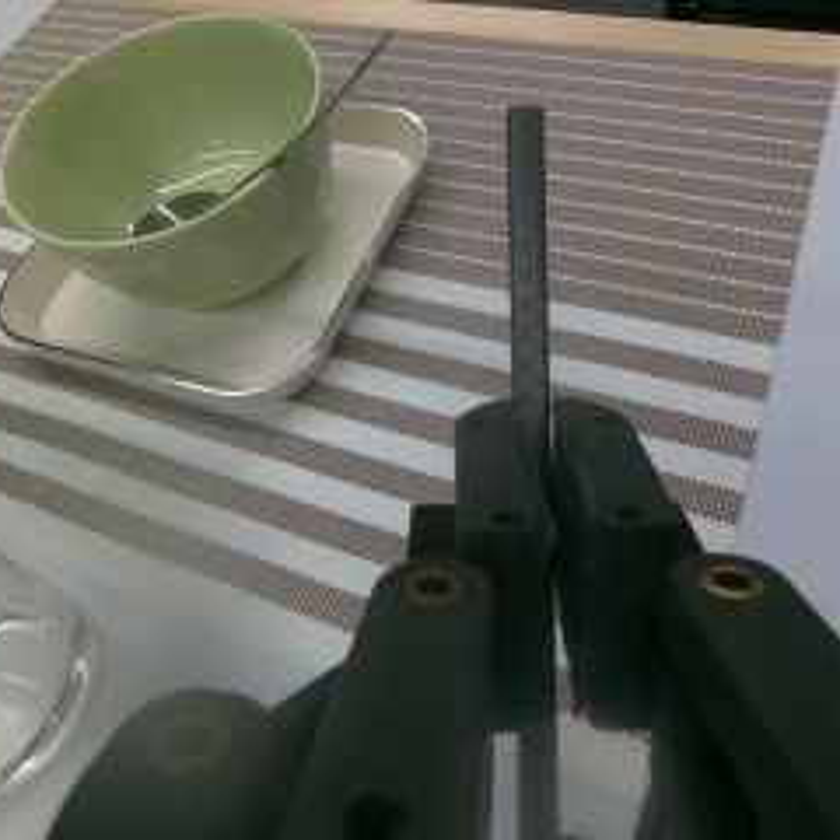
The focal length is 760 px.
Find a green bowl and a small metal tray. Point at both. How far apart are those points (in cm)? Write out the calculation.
Green bowl: pixel (166, 113), depth ≈ 31.4 cm
Small metal tray: pixel (243, 351), depth ≈ 29.1 cm
Offset in the image plane ≈ 10.8 cm
Depth offset = 31.4 − 29.1 = 2.3 cm
Distance = √(offset in the image plane² + depth offset²) = √(10.8² + 2.3²) = 11.0 cm
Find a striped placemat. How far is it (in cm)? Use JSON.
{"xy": [225, 509], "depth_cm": 26.0}
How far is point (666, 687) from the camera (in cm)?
7.7
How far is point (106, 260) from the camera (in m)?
0.24
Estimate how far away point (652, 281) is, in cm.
27.9
